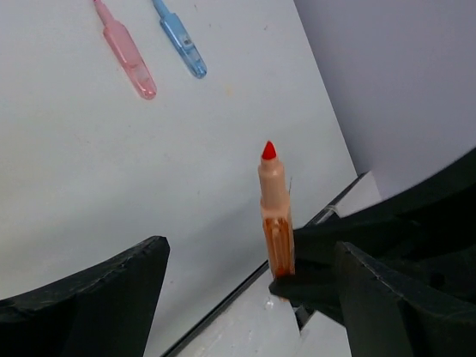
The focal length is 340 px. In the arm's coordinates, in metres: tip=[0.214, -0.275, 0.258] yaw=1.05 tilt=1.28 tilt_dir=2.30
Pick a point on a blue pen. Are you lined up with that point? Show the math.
Blue pen: pixel (170, 21)
Spot straight below the gripper: (71, 272)
Offset right in the image ≈ 0.065 m
Offset up in the image ≈ 0.315 m
Image right, in the arm's axes = (cos(yaw), sin(yaw)) = (cos(1.05), sin(1.05)) = (0.498, 0.867)
Image up, in the arm's axes = (-sin(yaw), cos(yaw)) = (-0.867, 0.498)
Move = offset right × image right + offset up × image up = 0.065 × (0.498, 0.867) + 0.315 × (-0.867, 0.498) = (-0.241, 0.213) m
Goal = tip + move = (0.214, -0.275) + (-0.241, 0.213) = (-0.027, -0.062) m
Length of the move = √((-0.241)² + 0.213²) = 0.322 m
Lined up (within 0.02 m)? 0.322 ≥ 0.02, so no
